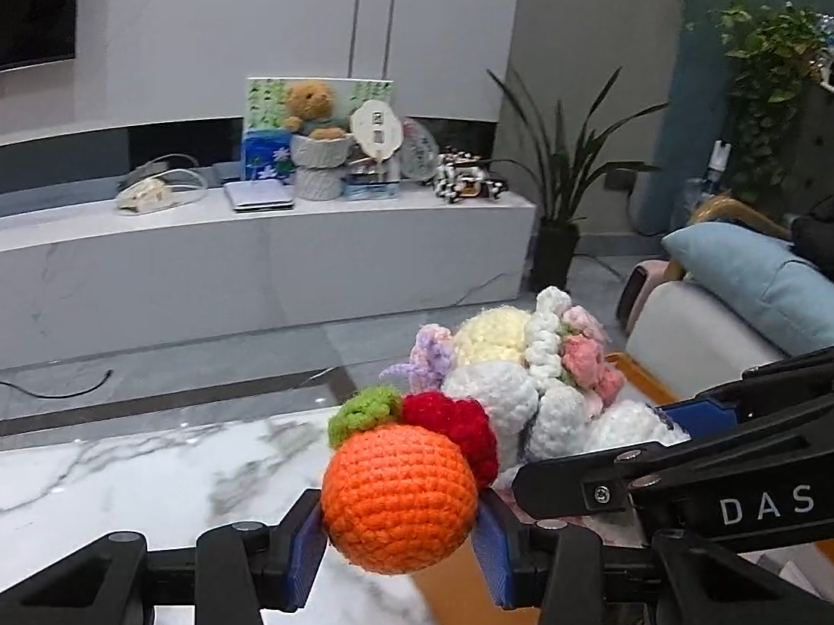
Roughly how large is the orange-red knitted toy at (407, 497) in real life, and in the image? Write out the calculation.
Real size ≈ 4.6 cm
Endpoints: (398, 574), (420, 394)
Size in pixels = √((420 - 398)² + (574 - 394)²) = 181 px
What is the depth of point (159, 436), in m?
0.46
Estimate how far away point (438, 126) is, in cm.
154.3
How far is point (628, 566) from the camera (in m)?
0.09
